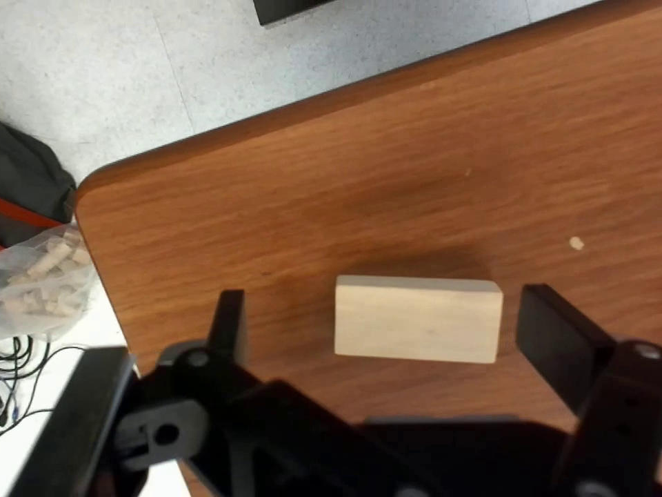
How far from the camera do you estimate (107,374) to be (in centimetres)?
10.2

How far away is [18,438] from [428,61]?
1415mm

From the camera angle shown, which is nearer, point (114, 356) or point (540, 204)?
point (114, 356)

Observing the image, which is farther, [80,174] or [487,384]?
[80,174]

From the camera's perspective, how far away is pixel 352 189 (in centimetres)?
19.8

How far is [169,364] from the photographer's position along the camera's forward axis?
111mm

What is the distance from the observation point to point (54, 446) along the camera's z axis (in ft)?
0.274

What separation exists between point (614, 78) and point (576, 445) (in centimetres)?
14.5

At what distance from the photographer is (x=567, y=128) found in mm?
185

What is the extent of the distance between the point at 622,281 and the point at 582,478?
0.148 metres

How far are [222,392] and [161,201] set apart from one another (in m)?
0.128

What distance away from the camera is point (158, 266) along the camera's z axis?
215 mm

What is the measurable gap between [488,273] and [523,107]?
6.3cm

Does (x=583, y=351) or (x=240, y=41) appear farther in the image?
(x=240, y=41)

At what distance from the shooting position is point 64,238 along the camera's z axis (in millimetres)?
1005

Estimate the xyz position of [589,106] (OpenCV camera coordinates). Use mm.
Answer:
(90, -49, 182)

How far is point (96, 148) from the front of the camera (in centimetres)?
97.7

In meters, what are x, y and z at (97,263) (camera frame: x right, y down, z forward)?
(-0.103, 0.007, 0.217)

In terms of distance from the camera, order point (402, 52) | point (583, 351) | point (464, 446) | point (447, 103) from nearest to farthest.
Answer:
point (464, 446), point (583, 351), point (447, 103), point (402, 52)

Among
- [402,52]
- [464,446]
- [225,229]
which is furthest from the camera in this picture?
[402,52]

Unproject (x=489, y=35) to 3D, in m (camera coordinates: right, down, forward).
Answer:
(0.266, -0.358, 0.871)

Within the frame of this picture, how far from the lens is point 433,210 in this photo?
0.197 meters

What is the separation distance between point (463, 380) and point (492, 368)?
0.013 meters
